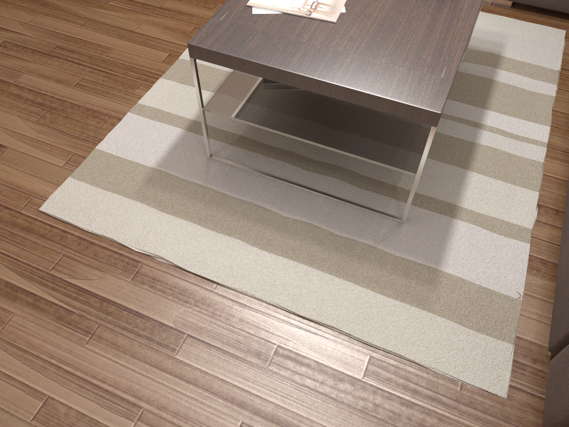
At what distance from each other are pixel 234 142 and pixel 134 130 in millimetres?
451

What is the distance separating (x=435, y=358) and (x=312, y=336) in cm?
40

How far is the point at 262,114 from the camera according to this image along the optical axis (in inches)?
73.2

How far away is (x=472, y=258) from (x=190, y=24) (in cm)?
192

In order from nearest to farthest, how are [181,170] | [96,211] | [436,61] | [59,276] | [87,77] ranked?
[436,61] < [59,276] < [96,211] < [181,170] < [87,77]

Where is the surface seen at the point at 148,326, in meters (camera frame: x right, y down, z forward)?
(-0.45, 0.37, 1.64)

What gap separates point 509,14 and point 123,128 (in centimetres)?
218

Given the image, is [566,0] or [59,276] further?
[566,0]

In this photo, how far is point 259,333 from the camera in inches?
63.9

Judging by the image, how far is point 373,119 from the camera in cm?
184

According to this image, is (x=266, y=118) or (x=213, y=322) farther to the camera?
(x=266, y=118)

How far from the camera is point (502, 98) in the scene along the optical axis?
2.32 m

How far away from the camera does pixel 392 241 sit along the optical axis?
1.83m

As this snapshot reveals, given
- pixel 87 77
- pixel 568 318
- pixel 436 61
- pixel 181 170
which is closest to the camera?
pixel 568 318

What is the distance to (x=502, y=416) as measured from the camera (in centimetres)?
147

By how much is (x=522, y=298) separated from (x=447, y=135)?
0.80 m

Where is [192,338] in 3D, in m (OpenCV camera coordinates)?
(-0.30, 0.41, 1.61)

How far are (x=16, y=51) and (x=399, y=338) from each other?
7.68 ft

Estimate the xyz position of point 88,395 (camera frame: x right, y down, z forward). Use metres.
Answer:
(-0.60, 0.55, 1.50)

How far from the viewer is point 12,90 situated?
2355mm

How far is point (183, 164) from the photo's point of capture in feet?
6.76

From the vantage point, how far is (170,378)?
1533mm

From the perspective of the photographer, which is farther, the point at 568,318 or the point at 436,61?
the point at 436,61
